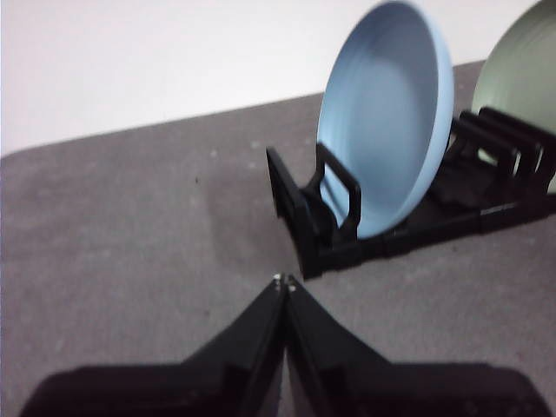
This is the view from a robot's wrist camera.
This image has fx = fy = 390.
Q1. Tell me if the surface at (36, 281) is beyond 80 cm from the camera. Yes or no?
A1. No.

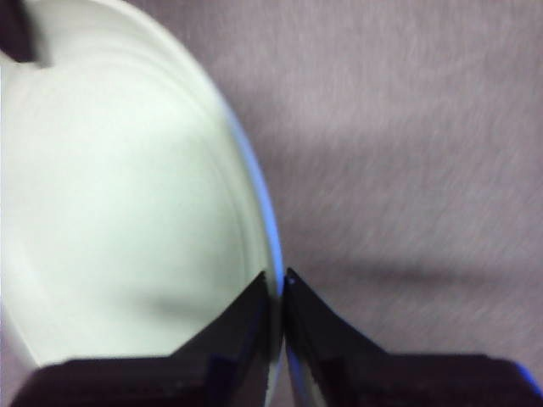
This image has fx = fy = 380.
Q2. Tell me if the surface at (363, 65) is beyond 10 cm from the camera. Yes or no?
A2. Yes.

